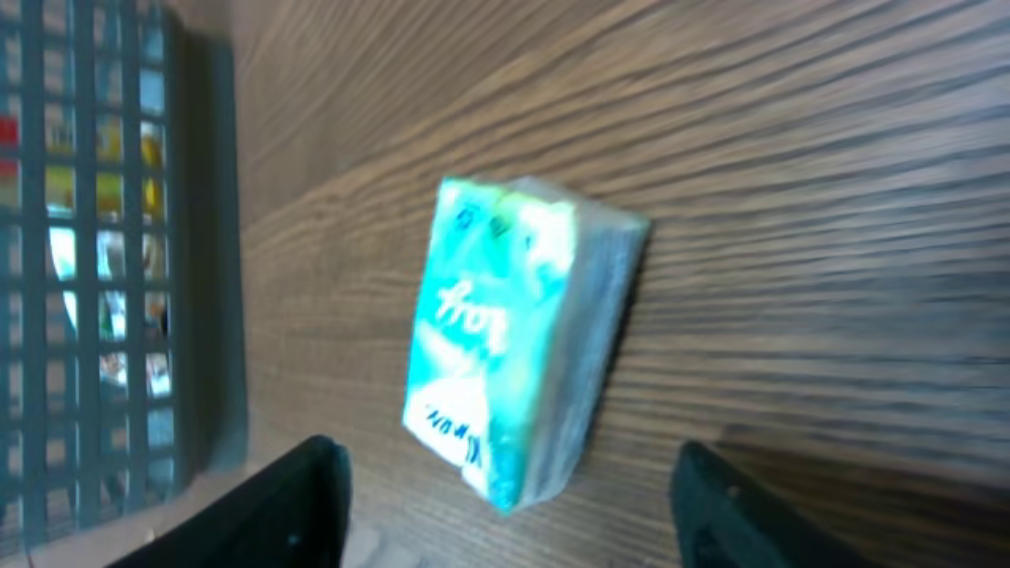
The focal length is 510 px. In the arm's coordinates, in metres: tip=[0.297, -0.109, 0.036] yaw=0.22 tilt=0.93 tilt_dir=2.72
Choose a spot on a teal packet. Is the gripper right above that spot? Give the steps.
Teal packet: pixel (534, 250)
Where the gripper would land: (631, 430)
Offset right in the image ~ -0.003 m
Offset up in the image ~ 0.042 m
Image right, in the arm's axes = (cos(yaw), sin(yaw)) = (cos(0.22), sin(0.22)) = (0.976, 0.218)
Image up, in the arm's axes = (-sin(yaw), cos(yaw)) = (-0.218, 0.976)
Move = offset right * image right + offset up * image up = -0.003 * (0.976, 0.218) + 0.042 * (-0.218, 0.976) = (-0.012, 0.040) m
Target = tip + move = (0.297, -0.109) + (-0.012, 0.040) = (0.285, -0.069) m
Length of the move = sqrt((-0.012)**2 + 0.040**2) = 0.042 m
Lined up (within 0.02 m)? 0.042 >= 0.02, so no
